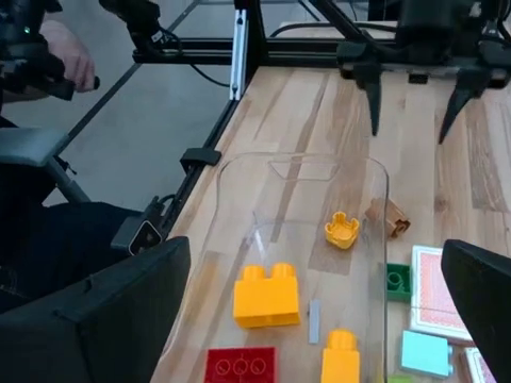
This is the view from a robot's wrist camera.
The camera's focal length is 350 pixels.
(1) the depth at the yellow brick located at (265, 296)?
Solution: It's about 13.4 inches away.
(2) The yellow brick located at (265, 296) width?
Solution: It's about 2.5 inches across.
